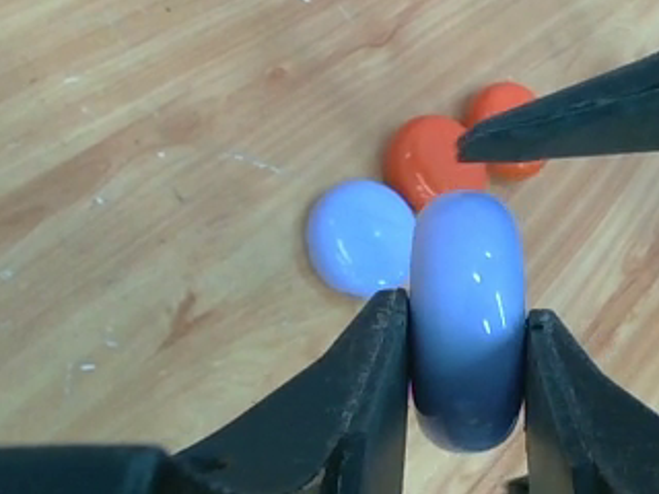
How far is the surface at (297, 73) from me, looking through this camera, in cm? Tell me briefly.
About 35.4 cm from the camera.

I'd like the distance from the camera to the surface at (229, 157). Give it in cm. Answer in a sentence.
It's roughly 33.0 cm from the lens.

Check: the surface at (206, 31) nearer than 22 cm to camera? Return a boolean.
False

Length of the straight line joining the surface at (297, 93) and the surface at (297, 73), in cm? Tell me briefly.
approx 1.0 cm

